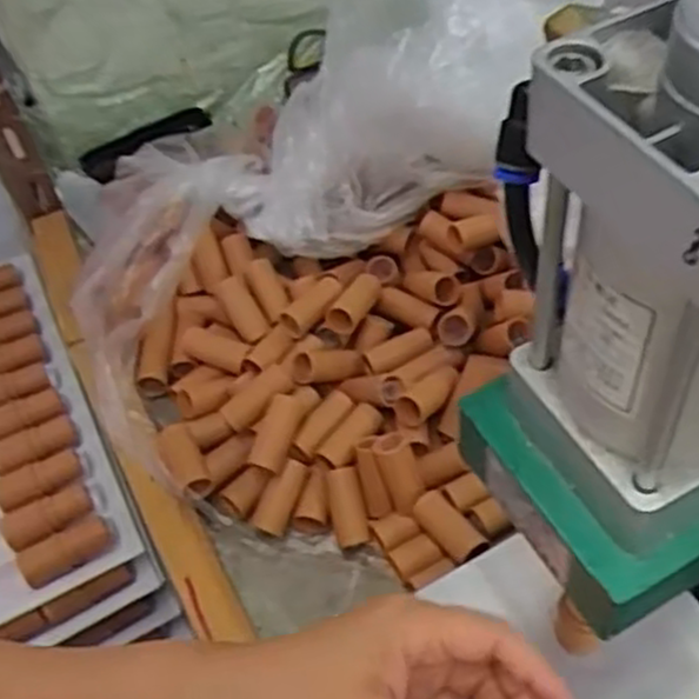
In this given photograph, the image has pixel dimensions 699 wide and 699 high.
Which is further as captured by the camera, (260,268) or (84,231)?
(84,231)

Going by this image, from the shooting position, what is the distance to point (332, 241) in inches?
24.04

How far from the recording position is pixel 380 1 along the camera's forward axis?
0.586 meters

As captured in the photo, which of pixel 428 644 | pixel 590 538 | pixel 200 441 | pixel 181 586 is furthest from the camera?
pixel 200 441

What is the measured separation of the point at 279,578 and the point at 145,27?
0.441 m

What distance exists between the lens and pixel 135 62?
733 mm

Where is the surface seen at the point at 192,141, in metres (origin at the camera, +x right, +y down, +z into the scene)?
(-0.119, -0.158, 0.693)

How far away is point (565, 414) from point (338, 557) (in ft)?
0.916

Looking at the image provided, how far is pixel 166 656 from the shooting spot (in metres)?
0.399

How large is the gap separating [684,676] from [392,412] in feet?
0.723

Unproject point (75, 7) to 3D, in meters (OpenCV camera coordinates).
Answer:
(-0.202, -0.254, 0.684)

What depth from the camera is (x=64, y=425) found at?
64.5cm

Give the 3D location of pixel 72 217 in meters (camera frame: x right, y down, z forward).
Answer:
(-0.215, -0.103, 0.718)

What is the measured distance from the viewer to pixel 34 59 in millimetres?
710

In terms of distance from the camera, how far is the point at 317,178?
0.623m

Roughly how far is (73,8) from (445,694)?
557 millimetres

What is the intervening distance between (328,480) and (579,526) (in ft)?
0.863

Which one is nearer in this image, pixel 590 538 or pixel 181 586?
pixel 590 538

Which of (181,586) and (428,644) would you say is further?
(181,586)

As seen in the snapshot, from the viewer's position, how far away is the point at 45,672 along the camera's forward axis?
1.334ft

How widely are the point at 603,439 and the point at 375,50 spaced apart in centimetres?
38.3

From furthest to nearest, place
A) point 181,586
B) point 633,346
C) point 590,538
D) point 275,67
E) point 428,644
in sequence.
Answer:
1. point 275,67
2. point 181,586
3. point 428,644
4. point 590,538
5. point 633,346

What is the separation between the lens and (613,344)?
24.2 centimetres
